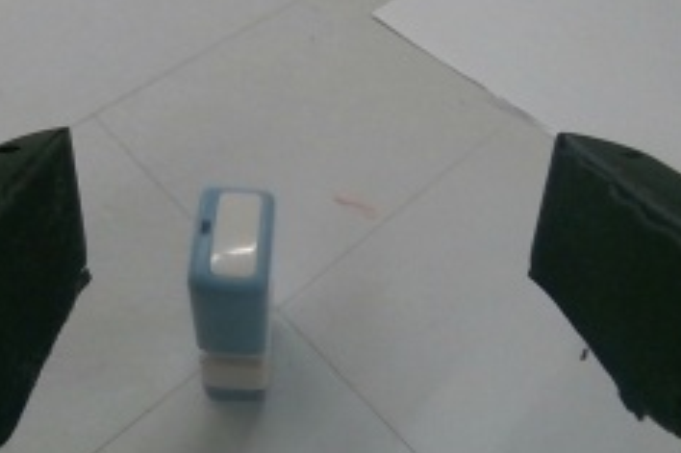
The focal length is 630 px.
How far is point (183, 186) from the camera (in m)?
0.192
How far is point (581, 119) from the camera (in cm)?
21.0
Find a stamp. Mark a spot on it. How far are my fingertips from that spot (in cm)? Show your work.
Where the fingertips would meet: at (296, 201), depth ≈ 10.8 cm
Stamp: at (232, 289), depth ≈ 11.1 cm
Forward = object depth − fingertip depth = 11.1 − 10.8 = 0.3 cm
Right of the fingertips ≈ -1.1 cm
Down from the fingertips ≈ 1.5 cm
Total distance = √(forward² + right² + down²) = √(0.3² + (-1.1)² + 1.5²) = 1.9 cm
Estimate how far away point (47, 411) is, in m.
0.155
